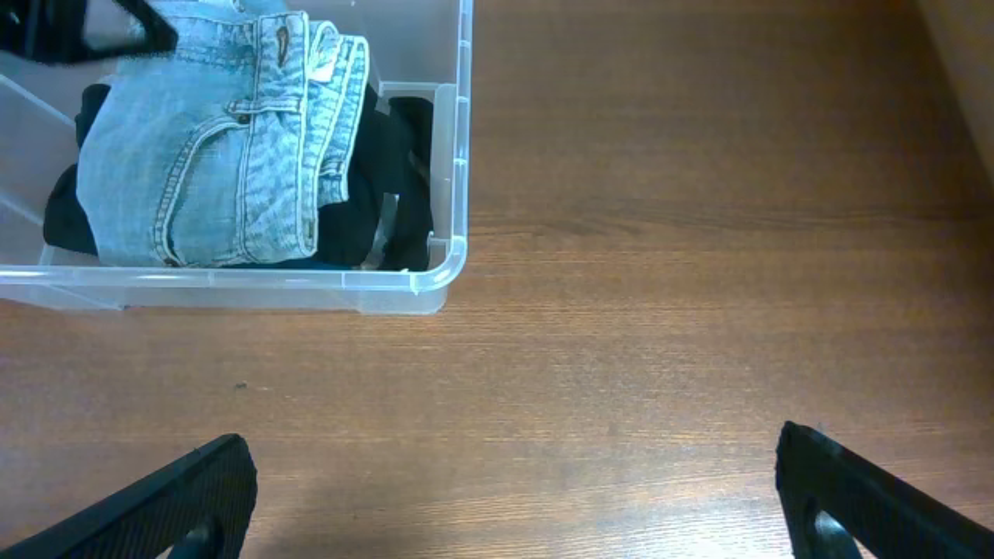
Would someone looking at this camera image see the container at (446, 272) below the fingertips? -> No.
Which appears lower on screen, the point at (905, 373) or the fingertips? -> The fingertips.
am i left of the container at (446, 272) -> No.
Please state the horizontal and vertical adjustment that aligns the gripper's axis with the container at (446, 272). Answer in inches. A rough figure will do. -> 1 in to the left and 2 in down.
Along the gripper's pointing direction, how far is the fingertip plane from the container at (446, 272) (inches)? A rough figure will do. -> 8 in.
